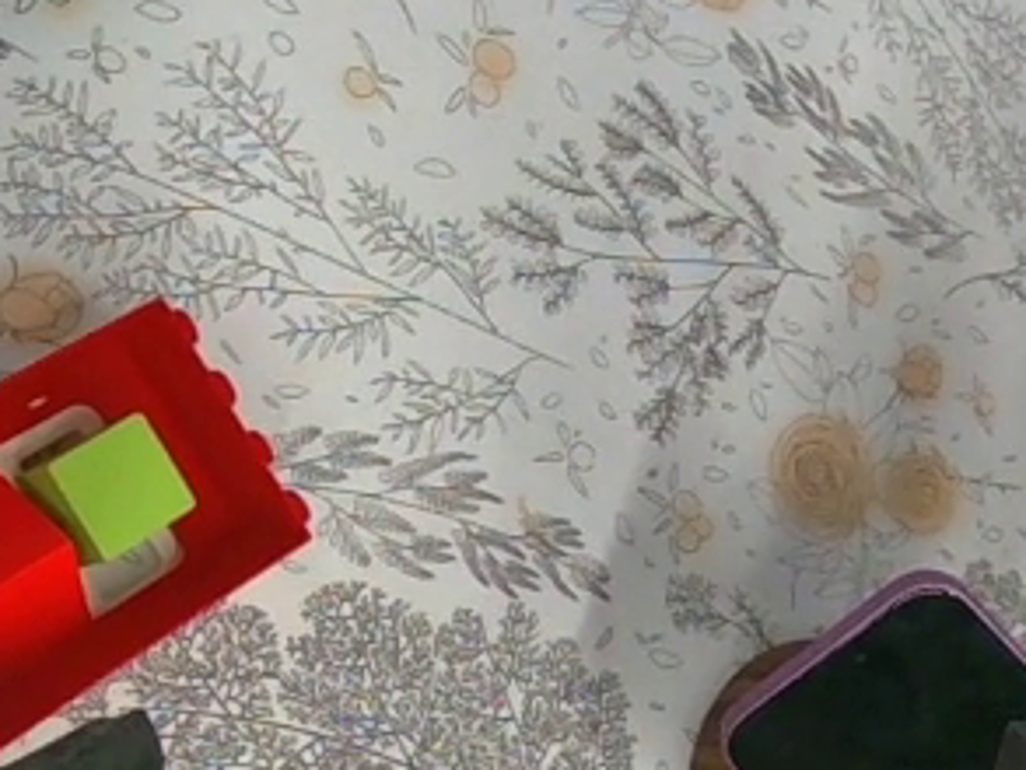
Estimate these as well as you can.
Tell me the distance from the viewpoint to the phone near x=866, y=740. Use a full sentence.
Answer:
Looking through the camera, the phone near x=866, y=740 is about 362 mm away.
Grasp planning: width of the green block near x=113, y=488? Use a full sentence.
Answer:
A grasp on the green block near x=113, y=488 requires a jaw opening of about 26 mm.
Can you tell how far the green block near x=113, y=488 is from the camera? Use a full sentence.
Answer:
Measured from the camera, the green block near x=113, y=488 is 328 mm away.
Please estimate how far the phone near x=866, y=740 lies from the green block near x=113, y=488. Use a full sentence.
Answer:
Measured point to point, the phone near x=866, y=740 and the green block near x=113, y=488 are 183 mm apart.
